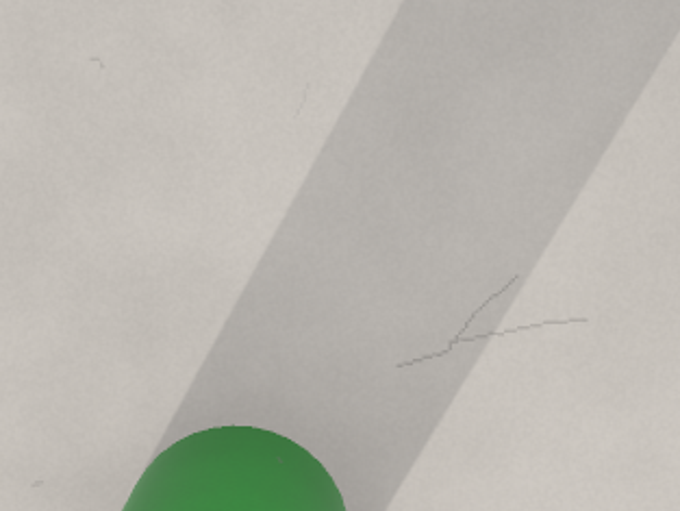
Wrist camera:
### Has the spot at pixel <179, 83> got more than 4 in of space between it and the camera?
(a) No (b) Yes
b

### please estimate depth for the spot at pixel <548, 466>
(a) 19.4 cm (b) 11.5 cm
a

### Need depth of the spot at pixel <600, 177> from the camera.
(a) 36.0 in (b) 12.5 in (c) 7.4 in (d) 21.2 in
c

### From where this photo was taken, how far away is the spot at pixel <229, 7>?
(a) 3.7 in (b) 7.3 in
b

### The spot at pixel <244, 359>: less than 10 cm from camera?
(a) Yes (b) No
b

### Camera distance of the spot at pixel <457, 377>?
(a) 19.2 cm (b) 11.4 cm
a

